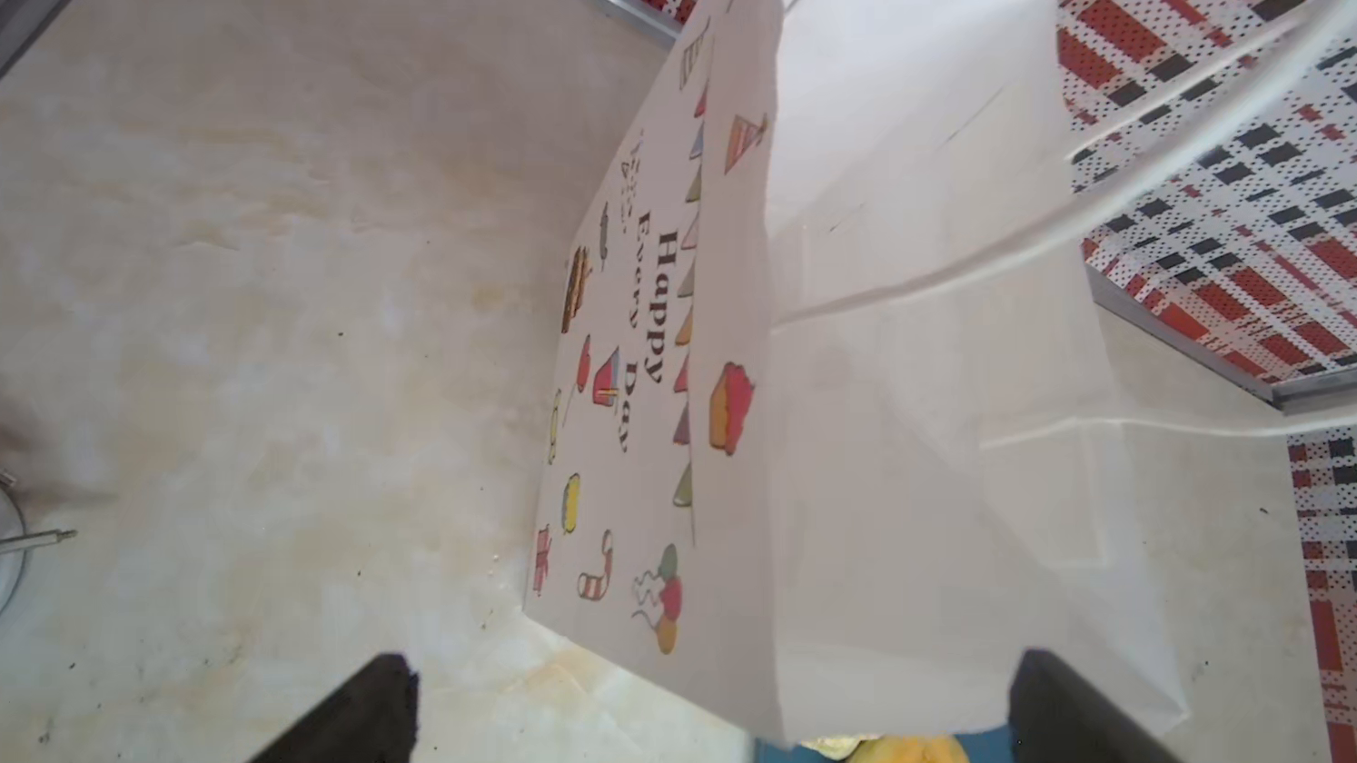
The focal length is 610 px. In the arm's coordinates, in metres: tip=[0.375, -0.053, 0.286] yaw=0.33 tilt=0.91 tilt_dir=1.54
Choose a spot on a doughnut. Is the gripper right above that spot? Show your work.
Doughnut: at (896, 761)
Going straight down, the gripper lands at: (495, 624)
Error right in the picture ~ 0.238 m
Error up in the picture ~ -0.077 m
Picture right, in the arm's axes = (cos(yaw), sin(yaw)) = (cos(0.33), sin(0.33)) = (0.946, 0.324)
Picture up, in the arm's axes = (-sin(yaw), cos(yaw)) = (-0.324, 0.946)
Move = error right * picture right + error up * picture up = 0.238 * (0.946, 0.324) + (-0.077) * (-0.324, 0.946) = (0.250, 0.004) m
Target = tip + move = (0.375, -0.053) + (0.250, 0.004) = (0.625, -0.049) m
Distance to move = sqrt(0.250**2 + 0.004**2) = 0.250 m
Lined up (within 0.02 m)? 0.250 >= 0.02, so no
